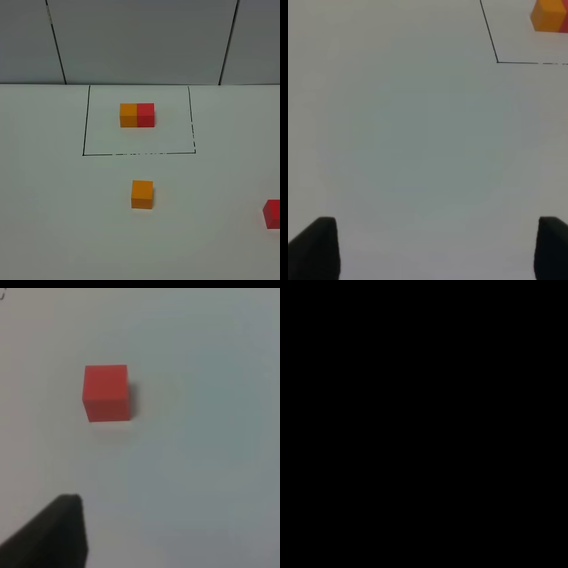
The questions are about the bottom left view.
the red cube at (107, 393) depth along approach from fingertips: 10.2in
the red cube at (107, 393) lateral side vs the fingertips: left
